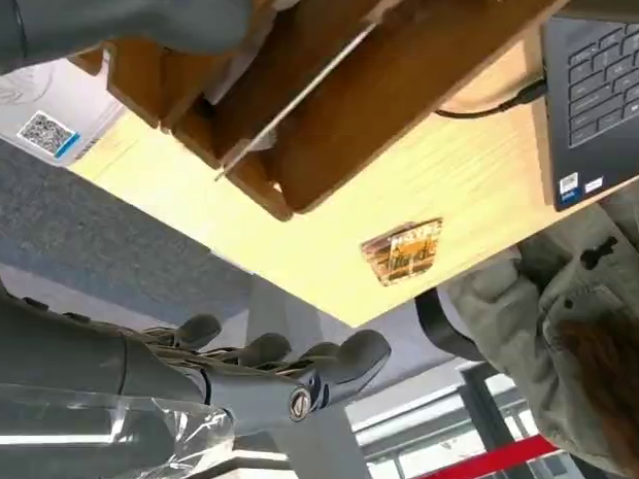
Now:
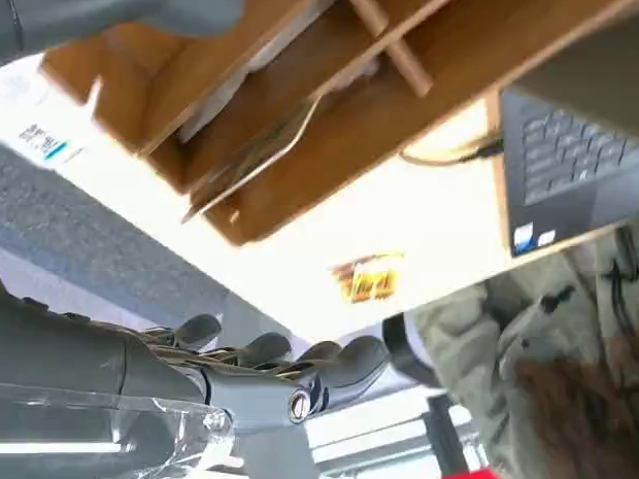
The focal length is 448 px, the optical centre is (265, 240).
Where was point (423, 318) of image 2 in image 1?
[455, 287]
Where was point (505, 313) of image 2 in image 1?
[542, 273]
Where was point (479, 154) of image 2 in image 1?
[521, 96]
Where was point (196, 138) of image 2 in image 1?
[226, 98]
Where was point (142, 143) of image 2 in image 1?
[165, 111]
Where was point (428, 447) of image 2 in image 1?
[469, 421]
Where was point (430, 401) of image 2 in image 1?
[465, 374]
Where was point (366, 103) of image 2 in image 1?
[420, 31]
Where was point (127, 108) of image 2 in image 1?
[143, 77]
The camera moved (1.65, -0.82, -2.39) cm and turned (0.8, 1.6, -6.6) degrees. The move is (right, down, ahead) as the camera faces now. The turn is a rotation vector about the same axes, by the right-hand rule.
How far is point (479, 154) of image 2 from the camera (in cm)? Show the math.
In image 1: (521, 96)
Lens distortion: small
Corrected for the turn = (521, 96) rotated by (-0.8, -1.6, 6.6) degrees = (518, 134)
Parallax in x = 518 - 479 = 39 px
Pixels from centre = 518 - 265 = 253 px
Depth = (focal length * move right - pixels from centre * move ahead) / parallax = (448 * 1.65 - 253 * (-2.39)) / 39 = (739.2 - (-604.67)) / 39 = 1343.87 / 39 = 34.5 cm
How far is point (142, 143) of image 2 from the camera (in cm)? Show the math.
In image 1: (165, 111)
Lens distortion: small
Corrected for the turn = (165, 111) rotated by (-0.8, -1.6, 6.6) degrees = (167, 106)
Parallax in y = 106 - 143 = -37 px
Pixels from centre = 106 - 240 = -134 px
Depth = (focal length * move down - pixels from centre * move ahead) / parallax = (448 * (-0.82) - (-134) * (-2.39)) / (-37) = (-367.36 - 320.26) / (-37) = -687.62 / (-37) = 18.6 cm
